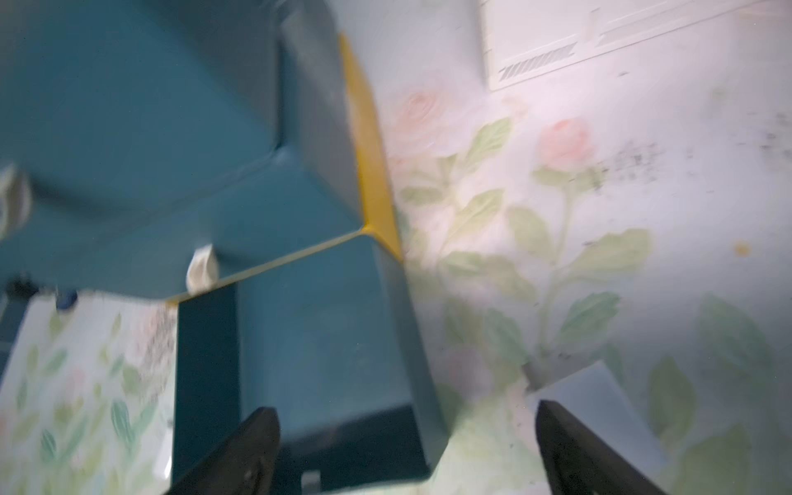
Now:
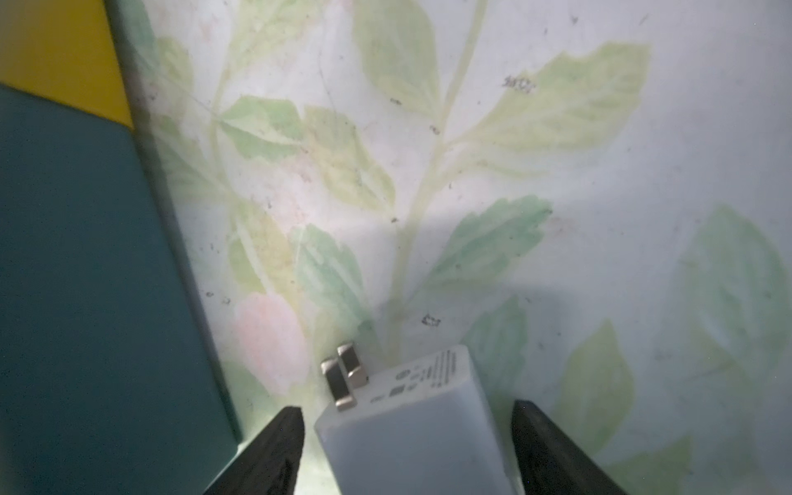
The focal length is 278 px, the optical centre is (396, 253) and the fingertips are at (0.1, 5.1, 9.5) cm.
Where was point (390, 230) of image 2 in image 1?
[534, 309]
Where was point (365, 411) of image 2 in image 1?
[553, 393]
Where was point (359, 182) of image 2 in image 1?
[516, 287]
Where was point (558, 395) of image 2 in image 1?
[650, 398]
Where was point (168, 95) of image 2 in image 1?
[414, 250]
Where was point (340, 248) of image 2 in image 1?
[507, 319]
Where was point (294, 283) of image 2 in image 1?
[481, 337]
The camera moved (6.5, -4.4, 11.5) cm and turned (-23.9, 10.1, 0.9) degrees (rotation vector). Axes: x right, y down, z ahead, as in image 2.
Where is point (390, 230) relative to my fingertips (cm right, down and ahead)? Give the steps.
In image 1: (534, 309)
Lens distortion: small
With the camera's turn undone = (534, 309) rotated by (23.9, -10.1, -0.9) degrees = (477, 190)
Disparity in x = 477 - 390 = 87 px
Pixels from centre = 477 - 396 = 81 px
Depth = (focal length * move right - pixels from centre * move ahead) / disparity = (278 * 6.5 - 81 * 11.5) / 87 = (1807 - 931.5) / 87 = 875.5 / 87 = 10.1 cm
Right of the camera = (x - centre x) * depth / focal length = (390 - 396) * 10.1 / 278 = -0.2 cm
Down from the camera = (y - centre y) * depth / focal length = (230 - 253) * 10.1 / 278 = -0.8 cm
Offset = (right, down, depth) - fingertips = (-0.2, -0.8, 10.1) - (0.1, 5.1, 9.5) = (-0.3, -5.9, 0.6) cm
Between the fingers? no
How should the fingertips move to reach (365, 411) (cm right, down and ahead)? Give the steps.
In image 1: (553, 393)
Lens distortion: small
With the camera's turn undone = (553, 393) rotated by (23.9, -10.1, -0.9) degrees = (482, 260)
Disparity in y = 260 - 411 = -151 px
Pixels from centre = 260 - 253 = 7 px
Depth = (focal length * move down - pixels from centre * move ahead) / disparity = (278 * (-4.4) - 7 * 11.5) / (-151) = (-1223.2 - 80.5) / (-151) = -1303.7 / (-151) = 8.6 cm
Right of the camera: about -1.0 cm
Down from the camera: about 4.5 cm
Offset = (right, down, depth) - fingertips = (-1.0, 4.5, 8.6) - (0.1, 5.1, 9.5) = (-1.1, -0.6, -0.9) cm
Between the fingers? yes
